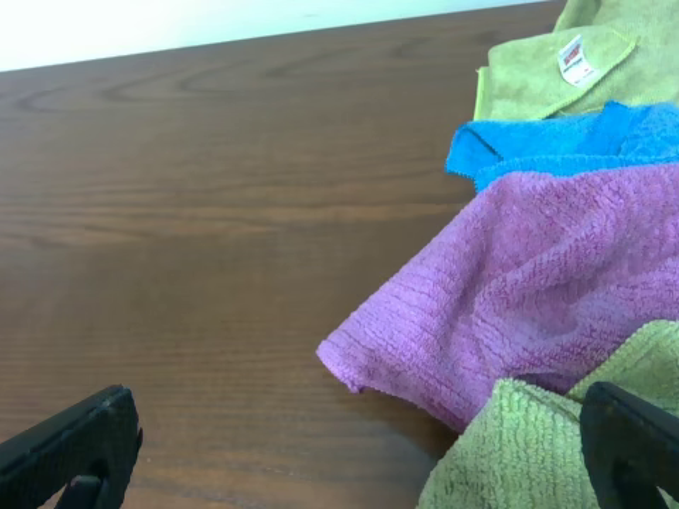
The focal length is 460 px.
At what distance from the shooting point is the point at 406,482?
0.675 ft

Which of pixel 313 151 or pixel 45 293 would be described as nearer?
pixel 45 293

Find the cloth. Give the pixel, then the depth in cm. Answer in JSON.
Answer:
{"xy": [597, 71], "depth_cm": 33.3}

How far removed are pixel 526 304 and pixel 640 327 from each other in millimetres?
46

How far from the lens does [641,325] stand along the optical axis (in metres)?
0.177

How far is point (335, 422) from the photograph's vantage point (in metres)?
0.229

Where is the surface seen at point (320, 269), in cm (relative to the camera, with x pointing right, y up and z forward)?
(-1.2, -1.0, 29.9)

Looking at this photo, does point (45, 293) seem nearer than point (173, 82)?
Yes

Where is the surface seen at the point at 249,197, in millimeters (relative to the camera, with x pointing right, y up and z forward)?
(-70, 45, 361)

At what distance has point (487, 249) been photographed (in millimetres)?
235

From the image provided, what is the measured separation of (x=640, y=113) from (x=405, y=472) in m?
0.280

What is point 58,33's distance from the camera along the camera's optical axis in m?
0.616

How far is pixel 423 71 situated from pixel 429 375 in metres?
0.345

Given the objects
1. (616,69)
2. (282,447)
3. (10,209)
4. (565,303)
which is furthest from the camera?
(10,209)

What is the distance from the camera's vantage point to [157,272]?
321 millimetres

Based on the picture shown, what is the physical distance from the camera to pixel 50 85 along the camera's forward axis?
574 millimetres

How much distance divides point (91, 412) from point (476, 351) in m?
0.163

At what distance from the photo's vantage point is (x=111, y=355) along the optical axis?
27.9 cm
